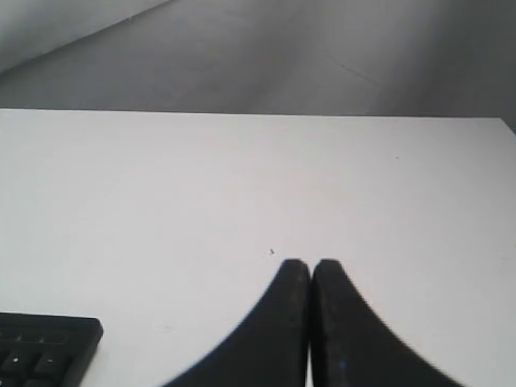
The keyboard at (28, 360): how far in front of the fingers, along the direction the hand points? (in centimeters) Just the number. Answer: 15.1
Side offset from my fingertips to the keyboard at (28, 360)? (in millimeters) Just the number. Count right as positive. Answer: -161
